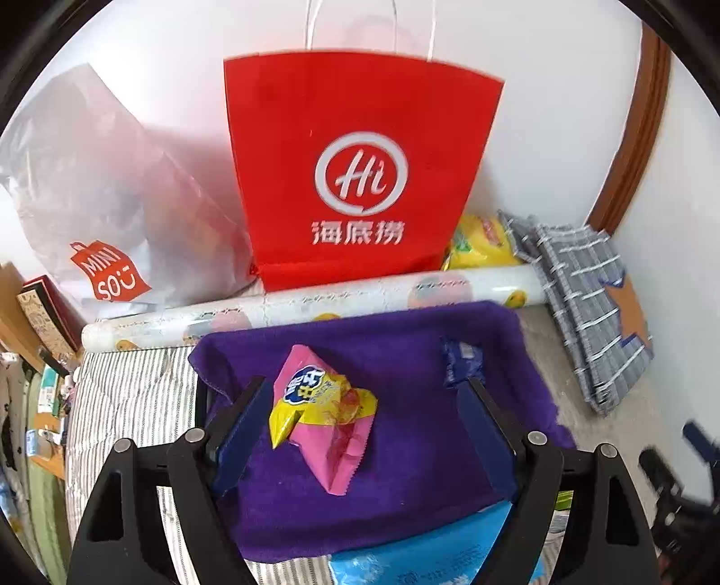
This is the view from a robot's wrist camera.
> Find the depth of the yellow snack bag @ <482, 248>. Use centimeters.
36.4 centimeters
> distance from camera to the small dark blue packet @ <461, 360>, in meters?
0.274 meters
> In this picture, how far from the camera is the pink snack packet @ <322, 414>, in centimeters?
18.6 centimeters
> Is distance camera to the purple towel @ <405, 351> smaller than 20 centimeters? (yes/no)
no
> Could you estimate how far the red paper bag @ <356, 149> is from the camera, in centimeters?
20.9 centimeters
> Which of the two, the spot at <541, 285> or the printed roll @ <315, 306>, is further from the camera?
the spot at <541, 285>
